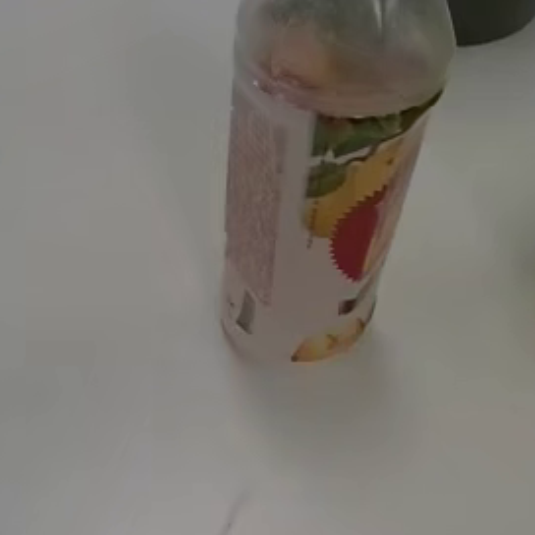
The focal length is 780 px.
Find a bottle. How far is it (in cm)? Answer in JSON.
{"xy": [339, 58], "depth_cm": 21.4}
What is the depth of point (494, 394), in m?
0.339
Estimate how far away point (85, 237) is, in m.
0.373
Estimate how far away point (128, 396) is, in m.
0.325
